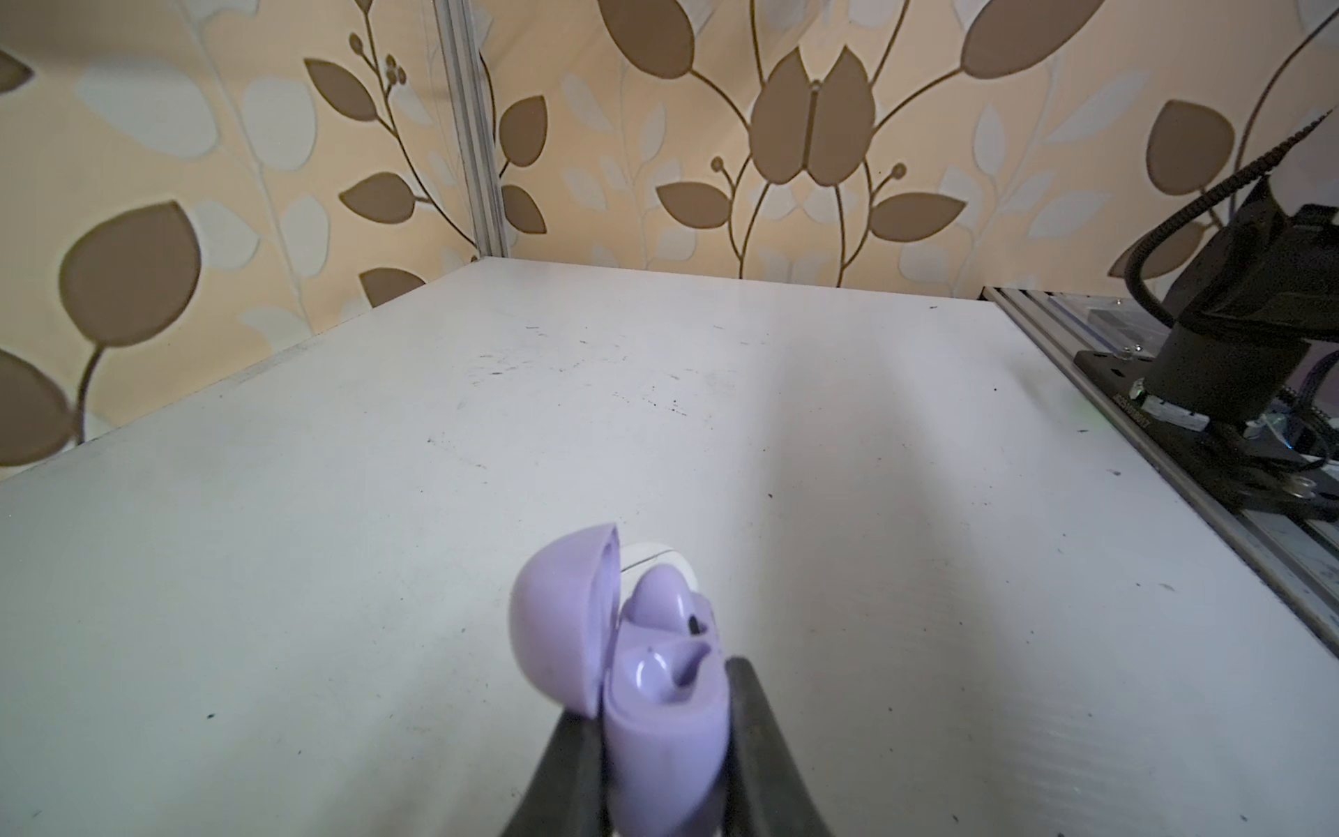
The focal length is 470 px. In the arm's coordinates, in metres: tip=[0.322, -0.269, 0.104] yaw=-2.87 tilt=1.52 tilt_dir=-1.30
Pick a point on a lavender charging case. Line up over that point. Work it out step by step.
Lavender charging case: at (634, 667)
Spot straight below the gripper: (665, 687)
Offset right in the picture ≈ -0.005 m
Offset up in the picture ≈ -0.007 m, after correcting for the viewing angle (in raw pixels, the point is above the landing spot)
Picture right, in the arm's axes = (cos(yaw), sin(yaw)) = (cos(-2.87), sin(-2.87)) = (-0.963, -0.268)
Picture up, in the arm's axes = (-sin(yaw), cos(yaw)) = (0.268, -0.963)
Move = offset right × picture right + offset up × picture up = -0.005 × (-0.963, -0.268) + (-0.007) × (0.268, -0.963) = (0.003, 0.008) m
Goal = tip + move = (0.322, -0.269) + (0.003, 0.008) = (0.325, -0.261) m
Length of the move = √(0.003² + 0.008²) = 0.009 m
Lined up already (within 0.02 m)? 0.009 < 0.02, so yes
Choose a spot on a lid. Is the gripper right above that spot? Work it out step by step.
Lid: at (565, 594)
Spot straight below the gripper: (665, 687)
Offset right in the picture ≈ -0.016 m
Offset up in the picture ≈ -0.002 m
Picture right, in the arm's axes = (cos(yaw), sin(yaw)) = (cos(-2.87), sin(-2.87)) = (-0.963, -0.268)
Picture up, in the arm's axes = (-sin(yaw), cos(yaw)) = (0.268, -0.963)
Move = offset right × picture right + offset up × picture up = -0.016 × (-0.963, -0.268) + (-0.002) × (0.268, -0.963) = (0.015, 0.006) m
Goal = tip + move = (0.322, -0.269) + (0.015, 0.006) = (0.337, -0.263) m
Length of the move = √(0.015² + 0.006²) = 0.016 m
Lined up (within 0.02 m)? 0.016 < 0.02, so yes
